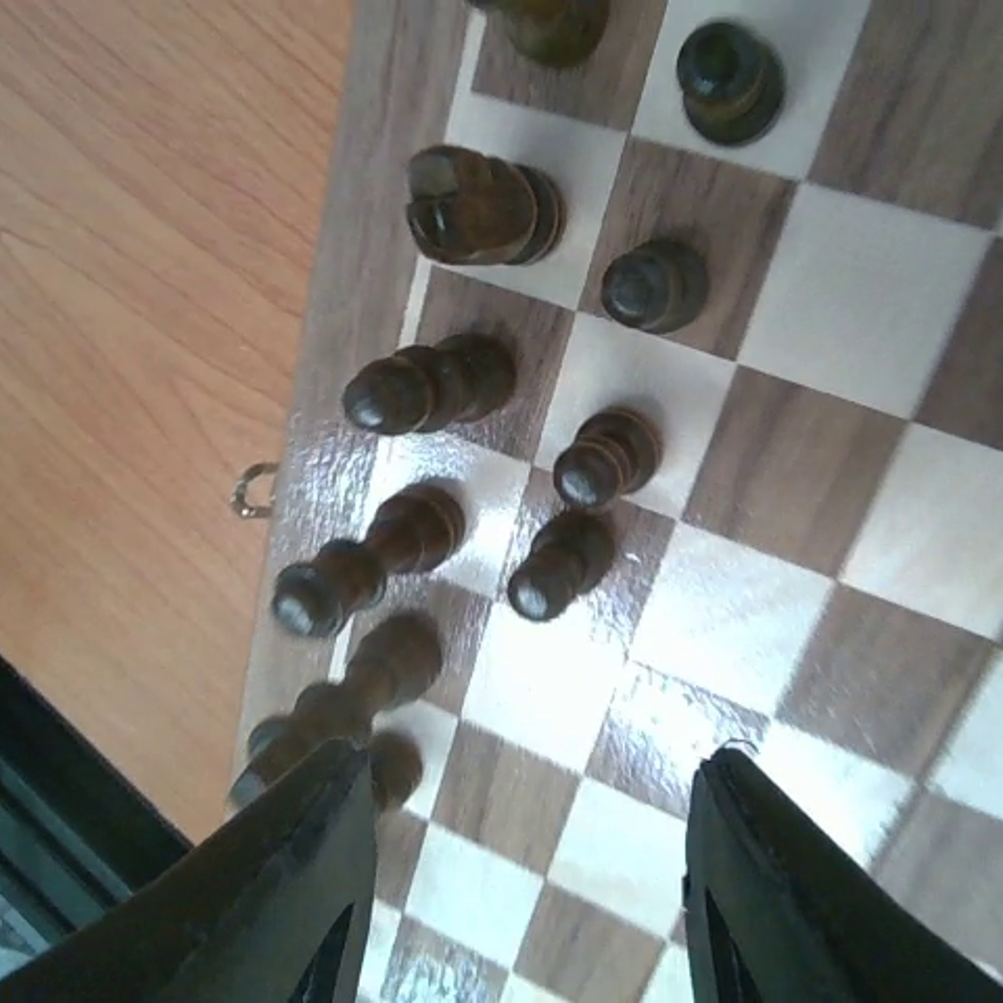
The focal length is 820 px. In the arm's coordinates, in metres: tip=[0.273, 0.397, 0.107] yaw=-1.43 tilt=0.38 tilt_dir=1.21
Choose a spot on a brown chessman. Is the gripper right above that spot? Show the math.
Brown chessman: at (414, 531)
Where the gripper would land: (657, 588)
Error right in the picture ≈ -0.043 m
Error up in the picture ≈ 0.011 m
Picture right, in the arm's axes = (cos(yaw), sin(yaw)) = (cos(-1.43), sin(-1.43)) = (0.140, -0.990)
Picture up, in the arm's axes = (-sin(yaw), cos(yaw)) = (0.990, 0.140)
Move = error right · picture right + error up · picture up = -0.043 · (0.140, -0.990) + 0.011 · (0.990, 0.140) = (0.005, 0.044) m
New position = tip + move = (0.273, 0.397) + (0.005, 0.044) = (0.278, 0.441) m
Distance to move = √(0.005² + 0.044²) = 0.044 m
Lined up (within 0.02 m)? 0.044 ≥ 0.02, so no
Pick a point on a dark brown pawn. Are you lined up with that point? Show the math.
Dark brown pawn: at (573, 552)
Where the gripper would land: (657, 588)
Error right in the picture ≈ -0.013 m
Error up in the picture ≈ 0.010 m
Picture right, in the arm's axes = (cos(yaw), sin(yaw)) = (cos(-1.43), sin(-1.43)) = (0.140, -0.990)
Picture up, in the arm's axes = (-sin(yaw), cos(yaw)) = (0.990, 0.140)
Move = error right · picture right + error up · picture up = -0.013 · (0.140, -0.990) + 0.010 · (0.990, 0.140) = (0.008, 0.014) m
New position = tip + move = (0.273, 0.397) + (0.008, 0.014) = (0.281, 0.411) m
Distance to move = √(0.008² + 0.014²) = 0.016 m
Lined up (within 0.02 m)? 0.016 < 0.02, so yes
